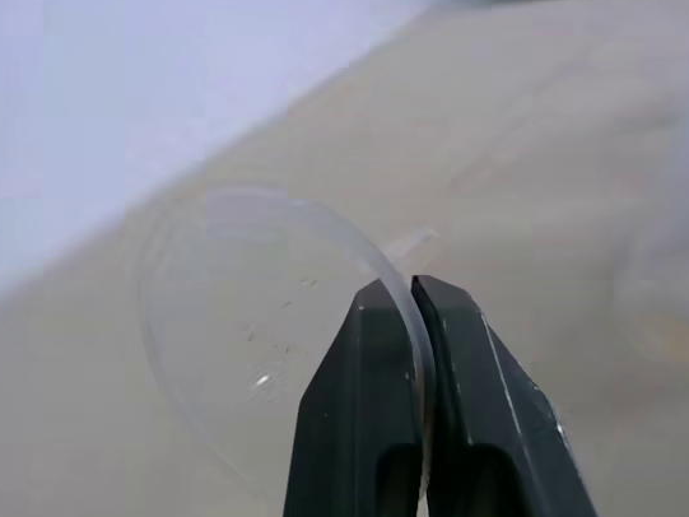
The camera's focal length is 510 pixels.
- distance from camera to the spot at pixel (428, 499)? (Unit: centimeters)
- Roughly 7.1 cm from the viewpoint.
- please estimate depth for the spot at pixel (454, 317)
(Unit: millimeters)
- That's 73 mm.
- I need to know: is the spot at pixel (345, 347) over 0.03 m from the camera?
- yes
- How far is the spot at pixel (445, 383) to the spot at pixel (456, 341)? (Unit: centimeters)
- That's roughly 0.7 cm.
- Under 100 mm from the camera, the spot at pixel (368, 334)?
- yes
